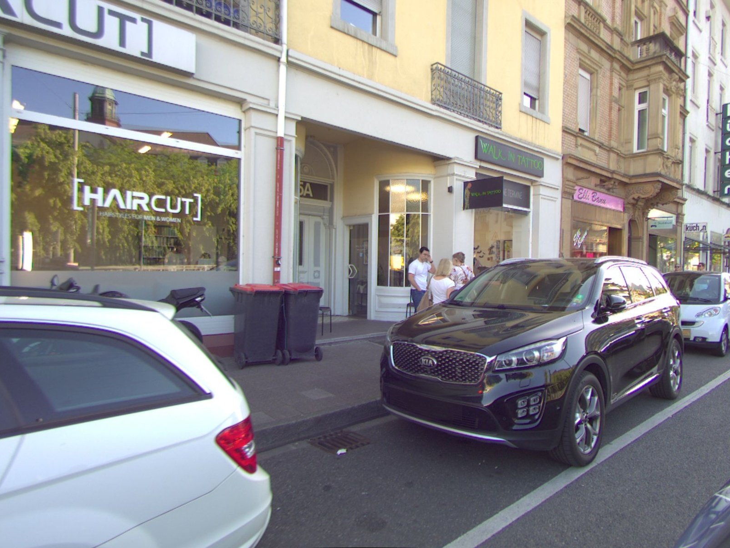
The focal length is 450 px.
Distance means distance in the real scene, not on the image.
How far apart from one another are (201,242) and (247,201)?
449 cm

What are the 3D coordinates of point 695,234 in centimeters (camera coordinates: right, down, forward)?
(1561, -180, 2136)

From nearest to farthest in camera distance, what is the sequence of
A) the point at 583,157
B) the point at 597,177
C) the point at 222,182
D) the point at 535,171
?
the point at 222,182 < the point at 535,171 < the point at 583,157 < the point at 597,177

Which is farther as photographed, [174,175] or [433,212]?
[174,175]

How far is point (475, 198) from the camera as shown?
9.78 m

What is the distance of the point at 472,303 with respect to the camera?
4.66m

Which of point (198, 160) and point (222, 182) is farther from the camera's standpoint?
point (198, 160)

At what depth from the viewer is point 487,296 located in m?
5.40

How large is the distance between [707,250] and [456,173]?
69.8 feet

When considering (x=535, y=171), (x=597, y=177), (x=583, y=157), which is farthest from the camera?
(x=597, y=177)

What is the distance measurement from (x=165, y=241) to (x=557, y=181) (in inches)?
409

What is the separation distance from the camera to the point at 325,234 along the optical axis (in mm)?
11383

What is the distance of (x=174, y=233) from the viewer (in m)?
10.7

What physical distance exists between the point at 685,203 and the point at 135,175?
858 inches

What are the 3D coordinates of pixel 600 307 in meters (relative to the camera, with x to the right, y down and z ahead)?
(2.12, 0.29, 4.08)

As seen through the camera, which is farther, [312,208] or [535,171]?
[535,171]

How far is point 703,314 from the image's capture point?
8.40m

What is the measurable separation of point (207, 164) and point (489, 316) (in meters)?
9.10

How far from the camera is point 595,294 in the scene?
166 inches

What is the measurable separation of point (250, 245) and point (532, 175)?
27.1 ft

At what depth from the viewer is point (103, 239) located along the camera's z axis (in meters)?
9.98

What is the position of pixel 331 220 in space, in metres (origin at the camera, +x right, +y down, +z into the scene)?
(-0.84, -1.28, 11.21)

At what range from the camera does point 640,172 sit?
15.3 metres
